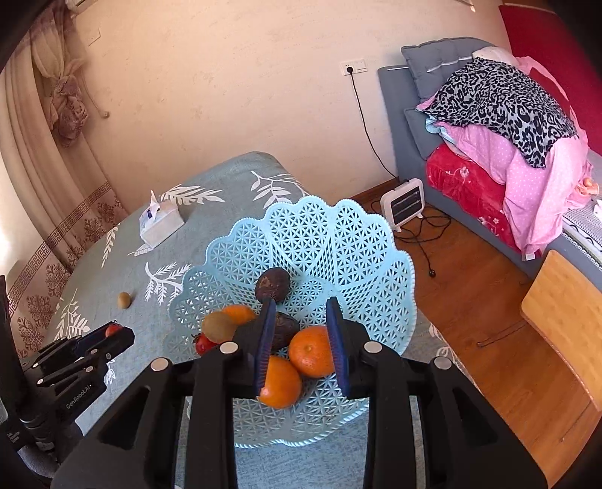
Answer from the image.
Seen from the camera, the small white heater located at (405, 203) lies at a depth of 1186 millimeters.
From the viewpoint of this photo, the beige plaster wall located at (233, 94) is 959 millimeters away.
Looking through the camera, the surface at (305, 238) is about 234 millimeters away.
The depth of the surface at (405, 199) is 1173 millimeters.
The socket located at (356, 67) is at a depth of 1029 millimeters.
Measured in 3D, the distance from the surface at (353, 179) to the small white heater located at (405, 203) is 402 millimeters.
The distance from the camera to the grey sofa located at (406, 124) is 1146 millimeters.
